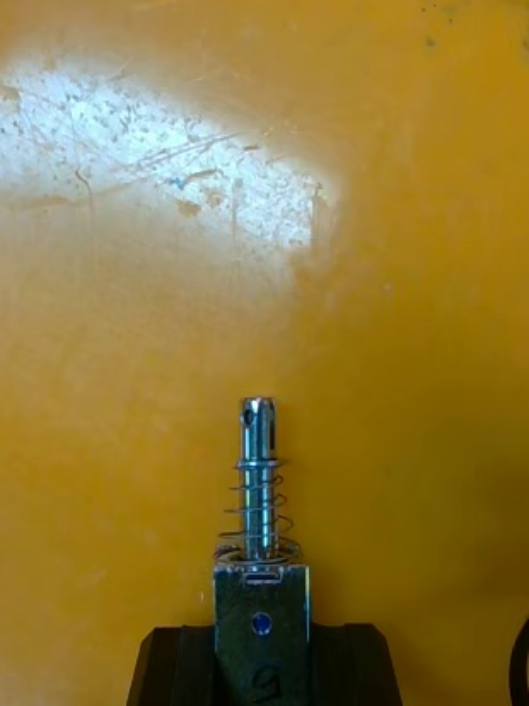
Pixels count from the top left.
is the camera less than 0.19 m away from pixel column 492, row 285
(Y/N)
Y
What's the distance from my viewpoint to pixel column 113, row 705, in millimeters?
That's 111 mm.
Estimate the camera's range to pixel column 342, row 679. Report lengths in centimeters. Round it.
I'd say 9 cm.
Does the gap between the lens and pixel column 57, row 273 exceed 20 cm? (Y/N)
N
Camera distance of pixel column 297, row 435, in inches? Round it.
Estimated at 4 in.
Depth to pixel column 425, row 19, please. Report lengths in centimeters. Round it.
Depth: 11 cm.
